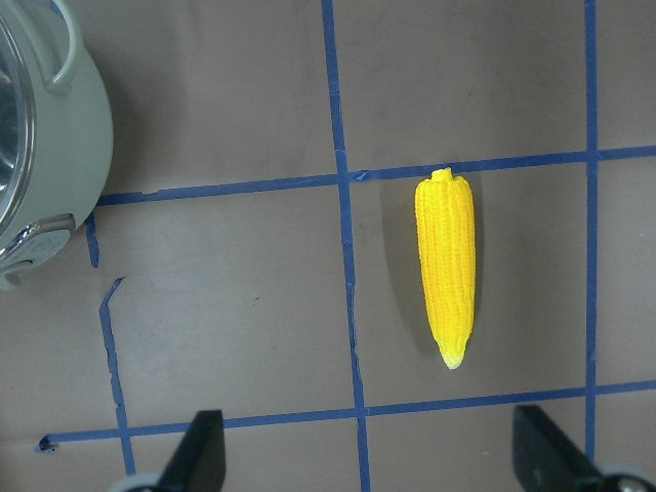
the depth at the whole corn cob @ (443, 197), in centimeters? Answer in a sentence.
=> The z-distance from the camera to the whole corn cob @ (443, 197) is 41.0 centimeters.
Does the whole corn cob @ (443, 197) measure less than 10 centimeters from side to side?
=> yes
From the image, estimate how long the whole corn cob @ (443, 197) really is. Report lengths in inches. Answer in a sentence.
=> From one end to the other, the whole corn cob @ (443, 197) is roughly 7.4 inches.
